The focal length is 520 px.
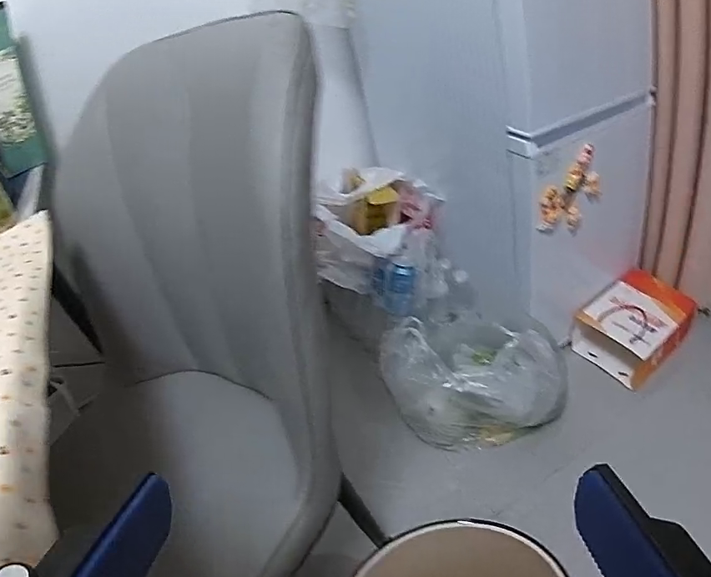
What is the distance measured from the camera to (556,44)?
73.8cm

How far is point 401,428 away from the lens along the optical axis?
109.9 centimetres

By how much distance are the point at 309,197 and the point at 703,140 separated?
971 mm

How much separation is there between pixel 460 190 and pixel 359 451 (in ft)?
1.965

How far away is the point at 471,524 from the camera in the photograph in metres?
0.483

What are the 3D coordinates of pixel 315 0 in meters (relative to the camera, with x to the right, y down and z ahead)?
(-0.091, -0.643, 1.010)

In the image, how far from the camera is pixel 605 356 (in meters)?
1.088

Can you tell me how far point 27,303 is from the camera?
42.4 cm

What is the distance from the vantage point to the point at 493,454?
0.994m

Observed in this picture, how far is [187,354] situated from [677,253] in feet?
3.676

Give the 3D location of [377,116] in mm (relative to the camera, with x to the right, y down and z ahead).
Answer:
(51, -413, 1179)

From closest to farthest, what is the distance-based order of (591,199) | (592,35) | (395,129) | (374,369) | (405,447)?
(592,35) < (591,199) < (405,447) < (395,129) < (374,369)

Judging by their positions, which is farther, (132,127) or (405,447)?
(405,447)

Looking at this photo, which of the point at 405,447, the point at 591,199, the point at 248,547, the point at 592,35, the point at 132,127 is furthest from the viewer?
the point at 405,447

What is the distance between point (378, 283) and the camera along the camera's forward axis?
1.078 meters

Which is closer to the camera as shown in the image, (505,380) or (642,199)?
(505,380)

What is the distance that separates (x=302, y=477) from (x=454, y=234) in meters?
0.748

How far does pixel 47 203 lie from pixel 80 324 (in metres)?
0.318

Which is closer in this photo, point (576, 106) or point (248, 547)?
point (248, 547)

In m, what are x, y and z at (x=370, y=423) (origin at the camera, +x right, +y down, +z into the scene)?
(0.032, 0.303, 1.129)

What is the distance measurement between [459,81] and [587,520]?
904 millimetres

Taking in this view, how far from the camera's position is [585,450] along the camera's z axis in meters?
0.947

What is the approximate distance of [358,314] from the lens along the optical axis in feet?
4.059
